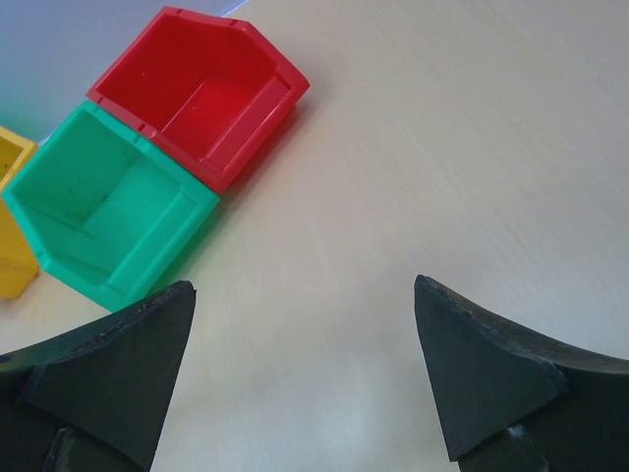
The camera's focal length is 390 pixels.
Q1. Does the yellow bin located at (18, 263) lie closer than 7 inches to the tips of the claw?
(1) Yes
(2) No
A1. (2) No

